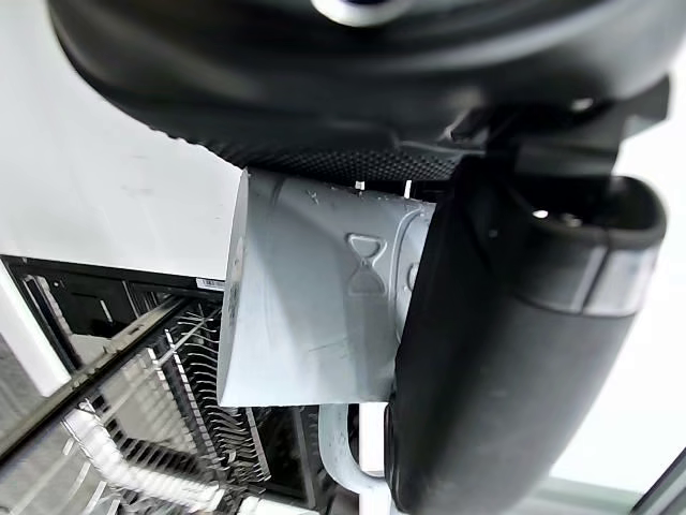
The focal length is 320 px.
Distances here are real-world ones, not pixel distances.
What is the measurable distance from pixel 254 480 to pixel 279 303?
80.8cm

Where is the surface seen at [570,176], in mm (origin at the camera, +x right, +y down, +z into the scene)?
(31, -14, 47)

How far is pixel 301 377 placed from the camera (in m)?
0.08

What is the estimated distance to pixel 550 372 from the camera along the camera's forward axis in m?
0.05

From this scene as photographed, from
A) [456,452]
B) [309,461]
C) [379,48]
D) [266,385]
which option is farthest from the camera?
[309,461]

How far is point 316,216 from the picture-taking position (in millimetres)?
79

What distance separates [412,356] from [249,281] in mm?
41

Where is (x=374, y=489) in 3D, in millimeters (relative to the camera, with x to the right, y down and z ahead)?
(5, 63, 92)

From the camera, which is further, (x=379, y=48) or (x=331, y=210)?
(x=331, y=210)

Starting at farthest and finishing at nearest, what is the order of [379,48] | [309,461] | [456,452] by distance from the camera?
[309,461] → [456,452] → [379,48]

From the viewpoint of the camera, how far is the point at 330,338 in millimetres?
80

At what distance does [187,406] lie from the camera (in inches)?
24.48

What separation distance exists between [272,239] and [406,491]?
6.6 cm

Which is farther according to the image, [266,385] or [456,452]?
[266,385]

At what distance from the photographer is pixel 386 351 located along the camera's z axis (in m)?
0.08

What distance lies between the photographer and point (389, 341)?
0.08 metres

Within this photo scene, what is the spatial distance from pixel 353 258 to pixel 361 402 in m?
0.04

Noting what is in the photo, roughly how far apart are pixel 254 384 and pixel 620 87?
0.09 m

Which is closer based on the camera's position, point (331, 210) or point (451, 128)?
point (451, 128)

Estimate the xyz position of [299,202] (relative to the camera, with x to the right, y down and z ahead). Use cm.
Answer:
(-1.4, -1.7, 7.8)

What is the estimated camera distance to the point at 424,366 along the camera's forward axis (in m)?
0.06

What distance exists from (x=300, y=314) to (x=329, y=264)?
1.4 centimetres

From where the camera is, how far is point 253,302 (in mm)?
75
